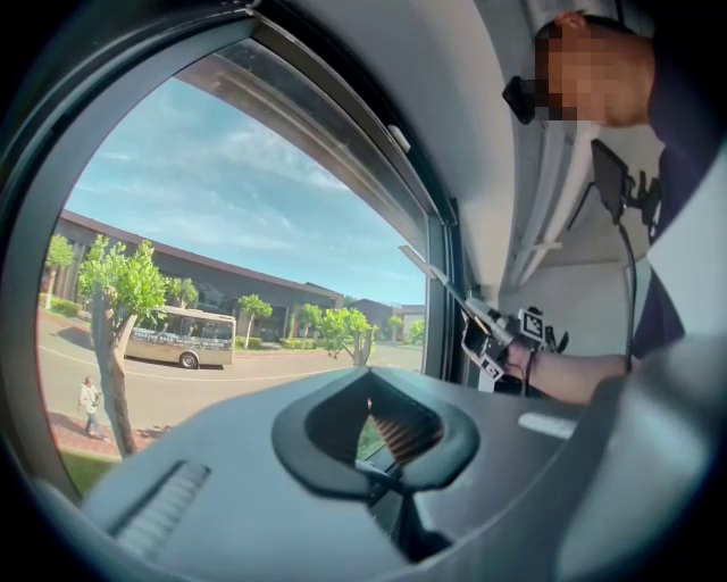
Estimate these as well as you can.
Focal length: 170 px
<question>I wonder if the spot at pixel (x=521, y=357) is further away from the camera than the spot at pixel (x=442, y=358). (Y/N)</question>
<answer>N</answer>
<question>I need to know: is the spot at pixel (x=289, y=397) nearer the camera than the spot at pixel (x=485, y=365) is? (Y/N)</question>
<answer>Y</answer>
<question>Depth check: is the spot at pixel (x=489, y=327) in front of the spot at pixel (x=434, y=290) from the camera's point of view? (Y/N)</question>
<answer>Y</answer>
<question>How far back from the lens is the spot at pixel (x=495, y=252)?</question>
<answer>The camera is 93.1 cm from the spot at pixel (x=495, y=252).</answer>
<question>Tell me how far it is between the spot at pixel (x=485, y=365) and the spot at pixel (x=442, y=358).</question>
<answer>roughly 26.0 cm</answer>
